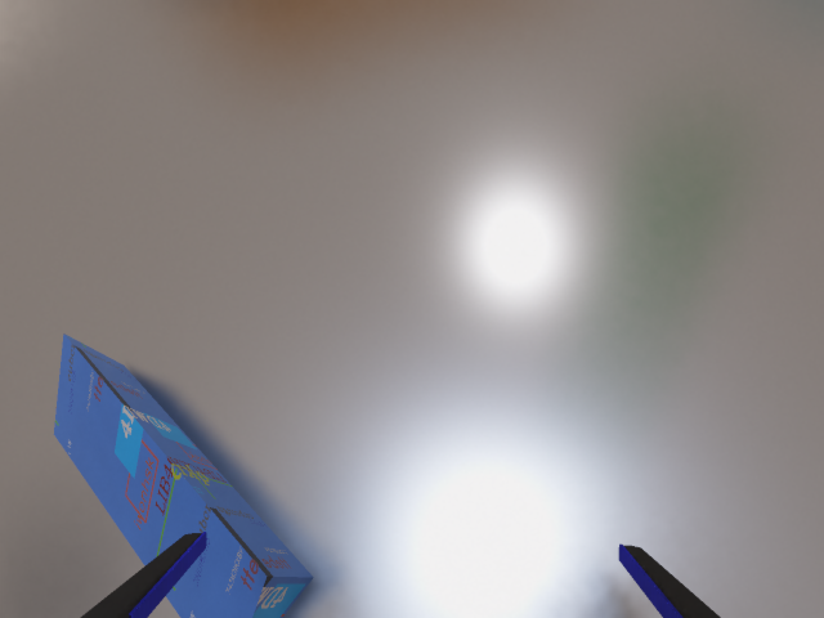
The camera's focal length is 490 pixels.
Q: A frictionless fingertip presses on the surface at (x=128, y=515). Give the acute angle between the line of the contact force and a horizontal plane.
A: 49 deg.
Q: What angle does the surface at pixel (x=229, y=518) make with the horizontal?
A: 90 deg.
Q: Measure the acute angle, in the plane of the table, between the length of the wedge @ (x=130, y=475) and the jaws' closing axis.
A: 39 deg.
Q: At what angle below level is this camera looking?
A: 59 deg.
